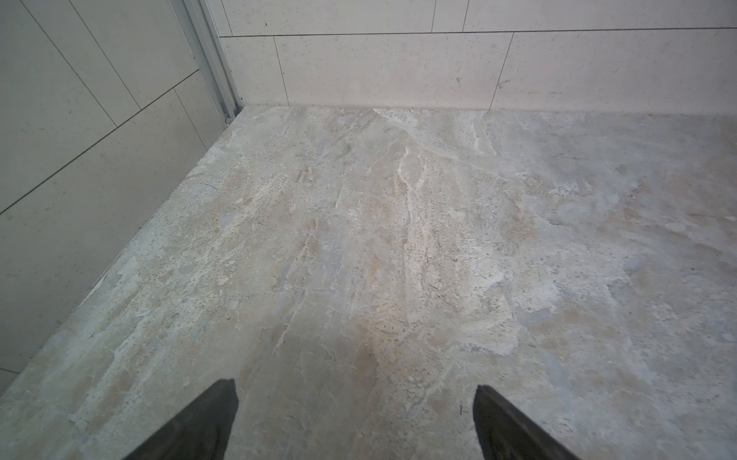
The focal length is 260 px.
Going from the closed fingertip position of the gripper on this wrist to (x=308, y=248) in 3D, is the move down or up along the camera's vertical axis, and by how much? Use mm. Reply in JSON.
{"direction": "up", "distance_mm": 48}

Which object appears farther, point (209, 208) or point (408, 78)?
point (408, 78)

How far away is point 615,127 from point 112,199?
0.578m

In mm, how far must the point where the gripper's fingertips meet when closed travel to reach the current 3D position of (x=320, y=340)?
84

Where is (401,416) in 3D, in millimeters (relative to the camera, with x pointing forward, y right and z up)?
(146, 26, -91)

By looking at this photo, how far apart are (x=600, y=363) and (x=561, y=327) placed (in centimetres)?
2.5

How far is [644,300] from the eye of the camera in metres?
0.178

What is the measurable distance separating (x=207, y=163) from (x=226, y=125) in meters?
0.166

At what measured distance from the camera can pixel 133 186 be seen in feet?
0.980

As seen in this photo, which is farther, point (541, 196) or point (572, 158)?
point (572, 158)

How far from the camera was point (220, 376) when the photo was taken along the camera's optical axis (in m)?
0.164

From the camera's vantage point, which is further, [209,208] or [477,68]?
[477,68]

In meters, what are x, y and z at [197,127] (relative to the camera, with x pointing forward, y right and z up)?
(0.383, -0.234, 0.163)

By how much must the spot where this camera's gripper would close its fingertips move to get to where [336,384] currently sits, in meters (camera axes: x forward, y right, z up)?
(0.063, -0.011, -0.029)

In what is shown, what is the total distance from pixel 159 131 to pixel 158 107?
2.8 cm

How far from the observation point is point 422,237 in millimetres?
221

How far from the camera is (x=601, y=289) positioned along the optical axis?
0.184 m

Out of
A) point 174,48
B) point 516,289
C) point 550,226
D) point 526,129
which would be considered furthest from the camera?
point 174,48

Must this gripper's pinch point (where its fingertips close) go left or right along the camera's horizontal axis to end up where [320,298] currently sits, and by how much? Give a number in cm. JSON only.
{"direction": "left", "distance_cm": 2.5}

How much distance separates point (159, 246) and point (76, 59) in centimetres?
18.6

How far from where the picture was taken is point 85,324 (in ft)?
0.627

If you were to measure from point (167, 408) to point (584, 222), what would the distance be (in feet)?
1.103

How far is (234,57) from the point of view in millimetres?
385

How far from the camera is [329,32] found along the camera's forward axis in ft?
1.132

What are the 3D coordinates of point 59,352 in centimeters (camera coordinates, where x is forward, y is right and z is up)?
(18.0, -20.8, -7.0)

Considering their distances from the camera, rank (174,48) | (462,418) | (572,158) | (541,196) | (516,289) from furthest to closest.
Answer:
(174,48) → (572,158) → (541,196) → (516,289) → (462,418)

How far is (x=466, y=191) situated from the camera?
253 millimetres
